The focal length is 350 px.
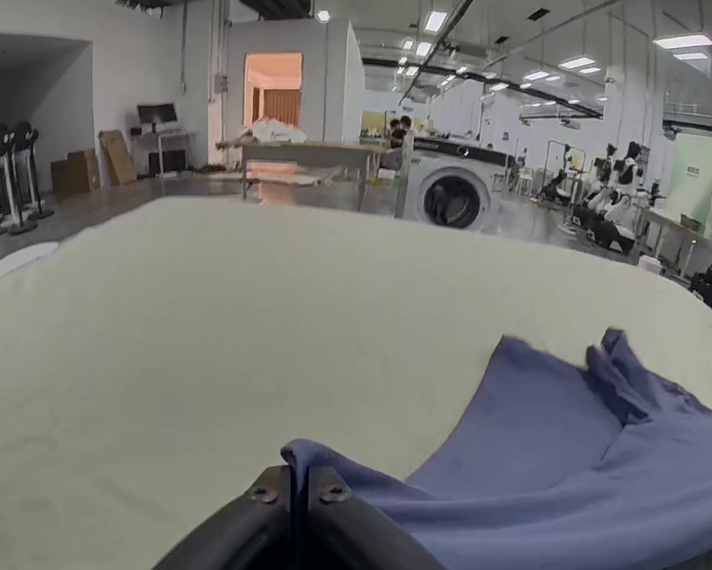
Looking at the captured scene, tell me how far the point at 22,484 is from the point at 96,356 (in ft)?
0.60

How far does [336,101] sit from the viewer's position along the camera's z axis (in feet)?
20.41

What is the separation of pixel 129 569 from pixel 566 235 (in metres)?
5.47

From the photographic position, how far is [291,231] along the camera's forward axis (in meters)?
0.83

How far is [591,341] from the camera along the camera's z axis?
20.54 inches

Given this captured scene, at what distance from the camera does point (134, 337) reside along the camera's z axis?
36.4 cm

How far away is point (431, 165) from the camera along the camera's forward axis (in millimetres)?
1994

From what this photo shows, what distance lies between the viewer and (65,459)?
0.630ft

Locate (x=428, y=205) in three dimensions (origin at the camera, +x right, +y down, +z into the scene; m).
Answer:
(0.458, -0.497, 2.170)

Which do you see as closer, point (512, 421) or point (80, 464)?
point (80, 464)

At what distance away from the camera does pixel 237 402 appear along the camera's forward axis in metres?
0.31

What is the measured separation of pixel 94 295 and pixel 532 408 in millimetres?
612

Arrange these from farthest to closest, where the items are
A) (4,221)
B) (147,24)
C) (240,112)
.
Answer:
(240,112)
(147,24)
(4,221)

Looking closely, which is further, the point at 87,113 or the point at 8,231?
the point at 87,113

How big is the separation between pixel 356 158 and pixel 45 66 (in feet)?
18.14

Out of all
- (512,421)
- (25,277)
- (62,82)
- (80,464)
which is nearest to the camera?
(80,464)

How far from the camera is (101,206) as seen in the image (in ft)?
10.78

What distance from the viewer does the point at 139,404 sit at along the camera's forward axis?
272 mm

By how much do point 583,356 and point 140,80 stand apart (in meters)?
6.67

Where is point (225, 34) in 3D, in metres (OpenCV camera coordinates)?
(-2.294, -4.961, 5.474)

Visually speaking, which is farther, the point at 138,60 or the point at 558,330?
the point at 138,60

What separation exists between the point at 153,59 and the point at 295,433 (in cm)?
695.7

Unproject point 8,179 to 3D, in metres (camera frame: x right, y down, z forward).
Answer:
(-3.646, -1.277, 2.419)
